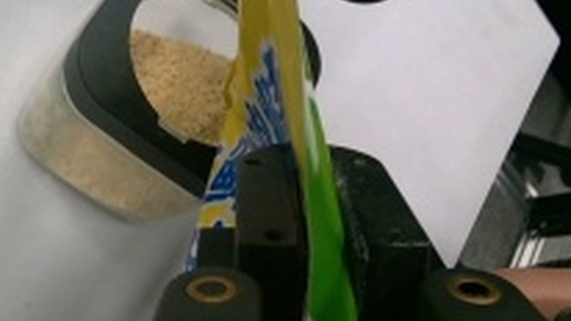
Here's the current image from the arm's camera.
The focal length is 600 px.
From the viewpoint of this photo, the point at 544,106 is 165.8 cm away.
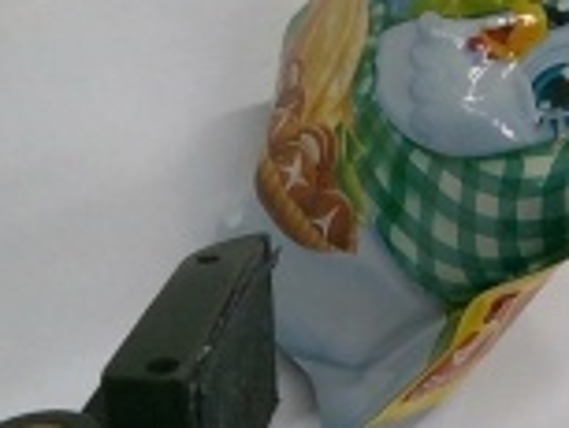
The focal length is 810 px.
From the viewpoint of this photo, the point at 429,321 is 14.0 cm away.
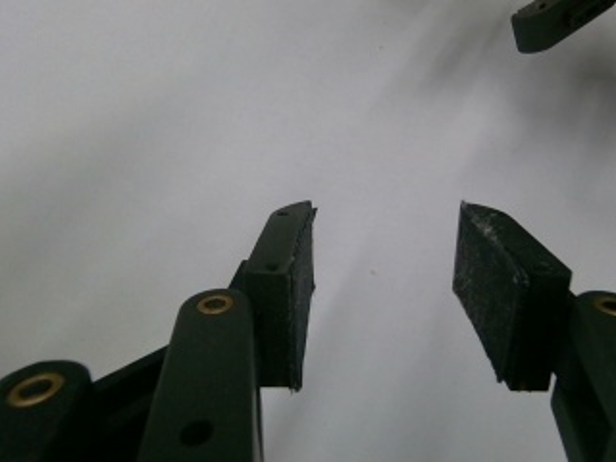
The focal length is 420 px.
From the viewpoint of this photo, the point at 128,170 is 18.9 cm away.
